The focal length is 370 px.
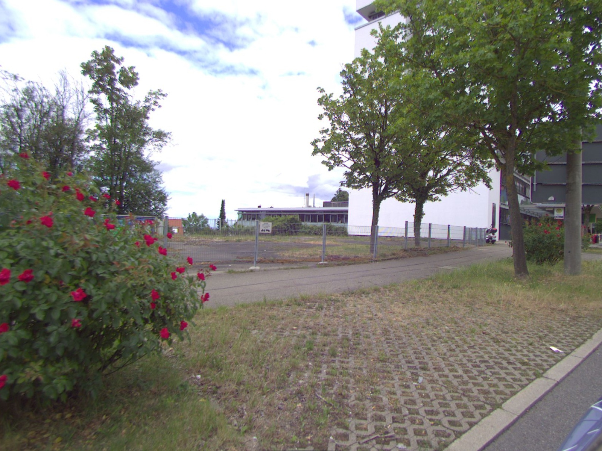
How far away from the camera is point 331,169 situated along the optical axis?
17.0 m

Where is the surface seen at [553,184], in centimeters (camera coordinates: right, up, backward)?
(944, 148, -1389)

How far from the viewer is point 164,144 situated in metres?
33.9

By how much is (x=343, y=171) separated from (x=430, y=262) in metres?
4.76

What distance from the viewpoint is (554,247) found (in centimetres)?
1157

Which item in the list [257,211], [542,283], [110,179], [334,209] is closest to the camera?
[542,283]

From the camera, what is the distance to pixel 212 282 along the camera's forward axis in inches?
311

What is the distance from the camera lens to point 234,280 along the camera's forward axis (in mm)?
8066

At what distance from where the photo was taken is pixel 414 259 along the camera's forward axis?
1328 cm

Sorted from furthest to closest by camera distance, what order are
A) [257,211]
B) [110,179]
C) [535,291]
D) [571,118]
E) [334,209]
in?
[257,211] > [334,209] > [110,179] > [571,118] > [535,291]

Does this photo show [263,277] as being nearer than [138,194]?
Yes

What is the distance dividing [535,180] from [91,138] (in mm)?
27249

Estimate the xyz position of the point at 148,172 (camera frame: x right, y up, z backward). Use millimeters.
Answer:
(-12851, 4342, -31600)

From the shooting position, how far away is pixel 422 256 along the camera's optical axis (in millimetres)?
14235

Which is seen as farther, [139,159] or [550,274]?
[139,159]

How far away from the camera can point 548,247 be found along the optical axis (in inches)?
458

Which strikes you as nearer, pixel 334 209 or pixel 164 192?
pixel 164 192

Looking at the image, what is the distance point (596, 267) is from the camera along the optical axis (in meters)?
11.3

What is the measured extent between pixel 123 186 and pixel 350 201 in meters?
21.0

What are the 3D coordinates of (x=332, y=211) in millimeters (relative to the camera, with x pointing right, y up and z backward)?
(4886, 2133, -58471)

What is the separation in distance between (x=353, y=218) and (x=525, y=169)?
27925 mm

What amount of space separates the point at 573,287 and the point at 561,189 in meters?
7.52

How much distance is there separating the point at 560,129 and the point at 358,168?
7557mm
